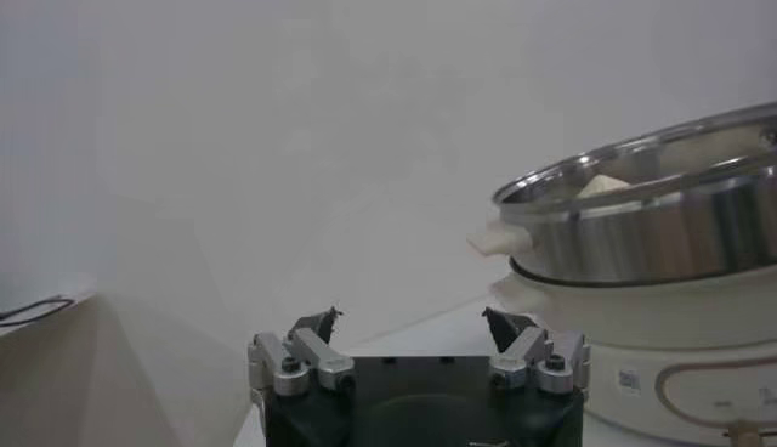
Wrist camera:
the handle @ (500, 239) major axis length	5.4 cm
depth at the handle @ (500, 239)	33.4 cm
